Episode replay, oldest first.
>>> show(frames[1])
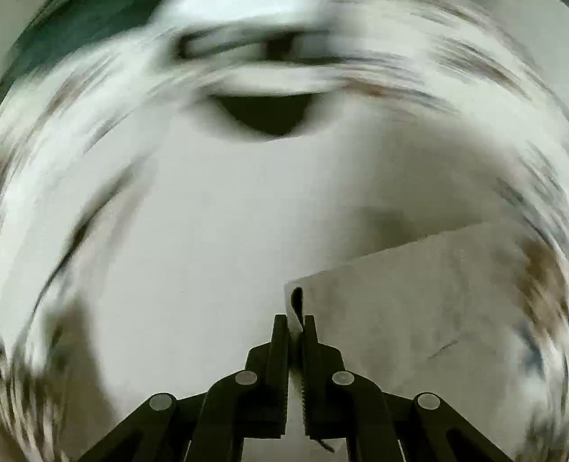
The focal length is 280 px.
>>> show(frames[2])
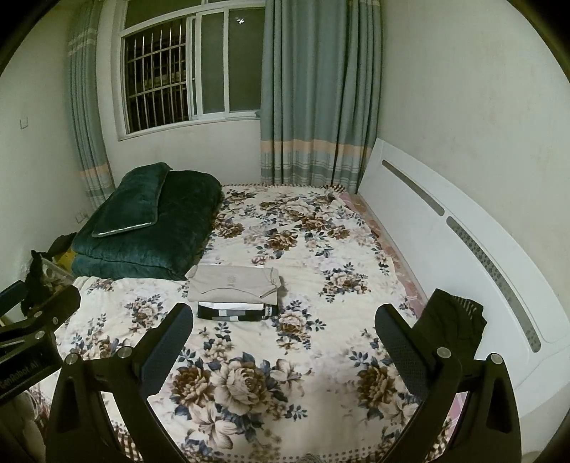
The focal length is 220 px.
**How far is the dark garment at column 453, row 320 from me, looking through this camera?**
57.2cm

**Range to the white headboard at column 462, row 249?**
66.4cm

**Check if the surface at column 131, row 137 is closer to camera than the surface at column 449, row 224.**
nope

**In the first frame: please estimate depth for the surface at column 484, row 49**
15.1cm

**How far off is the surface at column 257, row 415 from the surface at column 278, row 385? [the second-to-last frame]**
1.1cm

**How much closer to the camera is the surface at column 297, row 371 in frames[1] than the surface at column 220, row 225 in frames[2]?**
107.0cm

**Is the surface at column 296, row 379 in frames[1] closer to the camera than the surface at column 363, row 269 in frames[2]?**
yep

